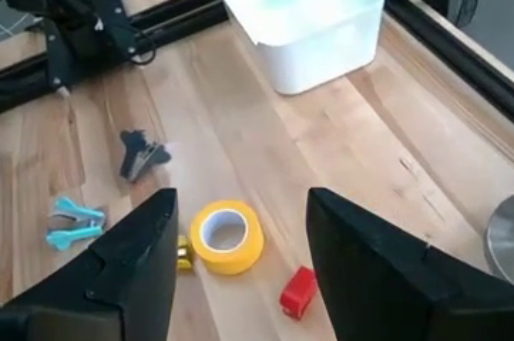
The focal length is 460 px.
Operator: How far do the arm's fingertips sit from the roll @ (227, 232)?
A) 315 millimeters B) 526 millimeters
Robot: A
